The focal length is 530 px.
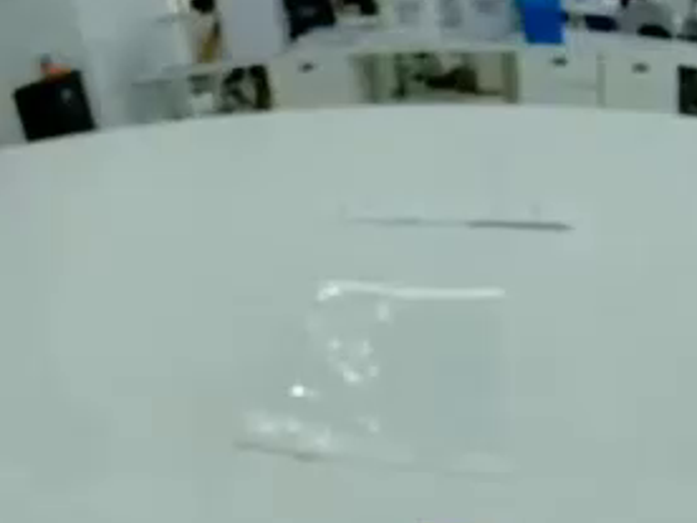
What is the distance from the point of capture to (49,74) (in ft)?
7.534

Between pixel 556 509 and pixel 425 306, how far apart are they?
0.723 feet

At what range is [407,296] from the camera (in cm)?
46.8

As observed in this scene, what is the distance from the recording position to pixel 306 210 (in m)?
0.655

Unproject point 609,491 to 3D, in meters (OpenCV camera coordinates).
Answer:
(0.164, 0.128, 0.269)

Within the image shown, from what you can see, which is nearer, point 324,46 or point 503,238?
point 503,238

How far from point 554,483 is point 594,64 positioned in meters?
2.348

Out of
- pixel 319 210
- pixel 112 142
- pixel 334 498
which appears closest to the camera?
pixel 334 498

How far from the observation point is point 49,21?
7.225ft

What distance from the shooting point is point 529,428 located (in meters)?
0.322

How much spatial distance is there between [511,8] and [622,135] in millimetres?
1744

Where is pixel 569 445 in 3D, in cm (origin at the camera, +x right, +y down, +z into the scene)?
(14.6, 11.1, 30.6)

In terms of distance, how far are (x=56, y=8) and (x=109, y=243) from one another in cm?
228.5

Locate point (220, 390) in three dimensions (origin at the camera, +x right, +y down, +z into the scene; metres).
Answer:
(-0.090, 0.094, 0.370)

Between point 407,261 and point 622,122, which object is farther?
point 622,122

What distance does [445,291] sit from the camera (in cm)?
47.3

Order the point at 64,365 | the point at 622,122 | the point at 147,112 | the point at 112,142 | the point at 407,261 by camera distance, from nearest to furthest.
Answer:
1. the point at 64,365
2. the point at 407,261
3. the point at 622,122
4. the point at 112,142
5. the point at 147,112

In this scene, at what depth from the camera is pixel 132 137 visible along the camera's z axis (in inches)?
46.11

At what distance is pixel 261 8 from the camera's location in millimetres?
2323

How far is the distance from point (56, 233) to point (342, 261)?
42.1 centimetres

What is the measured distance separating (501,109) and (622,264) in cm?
65.9

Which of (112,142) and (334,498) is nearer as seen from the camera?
(334,498)

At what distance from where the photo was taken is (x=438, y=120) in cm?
101.3
